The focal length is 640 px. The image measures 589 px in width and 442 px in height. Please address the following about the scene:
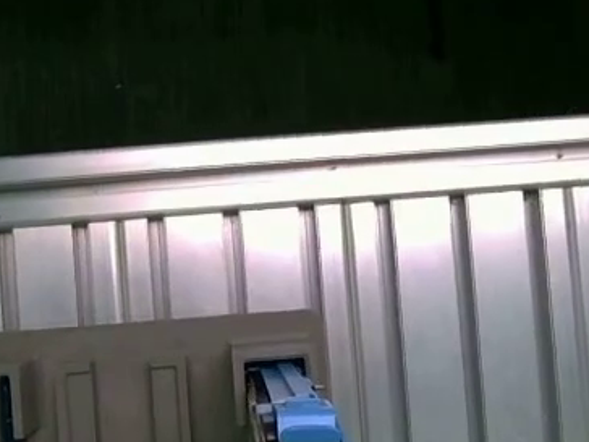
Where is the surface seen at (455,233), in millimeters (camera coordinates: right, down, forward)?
(85, 7, 346)

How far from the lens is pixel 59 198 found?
0.33 metres

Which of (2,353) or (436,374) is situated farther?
(436,374)

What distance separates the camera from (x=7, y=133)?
1097 mm

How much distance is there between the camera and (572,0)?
120.3 centimetres

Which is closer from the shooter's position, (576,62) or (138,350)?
(138,350)

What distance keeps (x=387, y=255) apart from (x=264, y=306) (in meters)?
0.07

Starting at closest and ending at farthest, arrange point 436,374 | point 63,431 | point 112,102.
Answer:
point 63,431 → point 436,374 → point 112,102

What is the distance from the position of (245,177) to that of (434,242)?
105 millimetres

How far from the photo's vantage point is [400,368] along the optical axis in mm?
336

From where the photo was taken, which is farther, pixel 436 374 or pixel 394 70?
pixel 394 70

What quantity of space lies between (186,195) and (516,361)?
19.4cm

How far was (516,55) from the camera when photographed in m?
1.18

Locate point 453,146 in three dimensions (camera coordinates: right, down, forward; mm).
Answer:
(83, -39, 347)

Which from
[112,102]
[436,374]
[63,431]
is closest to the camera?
[63,431]

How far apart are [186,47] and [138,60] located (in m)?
0.09

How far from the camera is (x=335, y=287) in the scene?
337mm

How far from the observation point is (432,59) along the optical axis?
3.823 feet

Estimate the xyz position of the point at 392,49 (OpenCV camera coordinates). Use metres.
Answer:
(0.170, -0.301, 1.163)

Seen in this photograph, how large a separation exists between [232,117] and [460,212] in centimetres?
81.9

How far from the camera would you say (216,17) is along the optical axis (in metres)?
1.15

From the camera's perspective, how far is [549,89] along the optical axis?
1.17 meters

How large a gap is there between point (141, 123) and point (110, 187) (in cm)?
81.2
